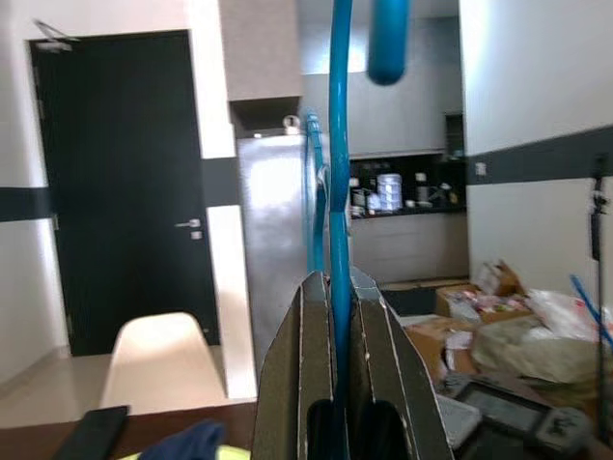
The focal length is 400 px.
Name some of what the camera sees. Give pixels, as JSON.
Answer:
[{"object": "blue hanger", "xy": [338, 191]}]

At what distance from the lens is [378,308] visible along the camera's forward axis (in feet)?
0.275

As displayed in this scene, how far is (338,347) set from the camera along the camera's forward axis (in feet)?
0.277

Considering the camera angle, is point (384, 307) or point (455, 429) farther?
point (455, 429)

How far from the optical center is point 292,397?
68 mm

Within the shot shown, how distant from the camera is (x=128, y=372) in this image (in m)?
1.036

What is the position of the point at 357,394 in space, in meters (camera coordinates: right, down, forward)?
(0.010, 0.031, 0.074)

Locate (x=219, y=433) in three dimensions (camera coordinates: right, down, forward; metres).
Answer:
(-0.098, 0.230, 0.448)

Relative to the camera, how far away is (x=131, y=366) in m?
1.043

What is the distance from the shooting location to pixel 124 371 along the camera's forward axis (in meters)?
1.036

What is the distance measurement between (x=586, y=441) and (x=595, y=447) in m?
0.021

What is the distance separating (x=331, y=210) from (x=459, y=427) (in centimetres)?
48.7

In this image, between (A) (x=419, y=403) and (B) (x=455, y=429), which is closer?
(A) (x=419, y=403)

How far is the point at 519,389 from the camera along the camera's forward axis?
0.645 m

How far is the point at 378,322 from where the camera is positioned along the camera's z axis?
80 mm
